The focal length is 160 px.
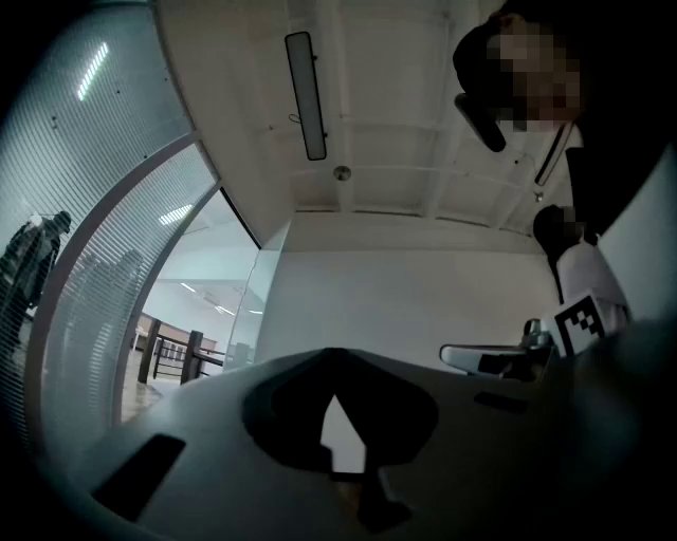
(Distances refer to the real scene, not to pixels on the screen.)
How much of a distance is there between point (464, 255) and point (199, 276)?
4.270m

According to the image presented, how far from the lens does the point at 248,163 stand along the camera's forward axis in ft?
4.570

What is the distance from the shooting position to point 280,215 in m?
2.284

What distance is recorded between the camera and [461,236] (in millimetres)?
2262

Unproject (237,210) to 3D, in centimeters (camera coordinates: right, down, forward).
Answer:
(-96.8, -57.0, 135.0)

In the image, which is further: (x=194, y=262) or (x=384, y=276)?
(x=194, y=262)

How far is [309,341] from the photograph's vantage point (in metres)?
1.483

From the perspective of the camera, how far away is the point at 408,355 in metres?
1.346

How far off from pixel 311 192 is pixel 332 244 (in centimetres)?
111.2

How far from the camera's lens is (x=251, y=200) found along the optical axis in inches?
60.55

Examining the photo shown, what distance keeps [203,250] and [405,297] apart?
141.20 inches

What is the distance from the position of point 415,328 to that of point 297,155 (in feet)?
8.966

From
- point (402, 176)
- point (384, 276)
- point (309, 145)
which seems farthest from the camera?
point (402, 176)

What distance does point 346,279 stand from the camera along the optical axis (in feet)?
6.012

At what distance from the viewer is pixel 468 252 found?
76.01 inches

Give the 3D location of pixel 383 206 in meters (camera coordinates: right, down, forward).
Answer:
(0.828, -1.128, 2.688)

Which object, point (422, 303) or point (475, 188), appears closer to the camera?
point (422, 303)
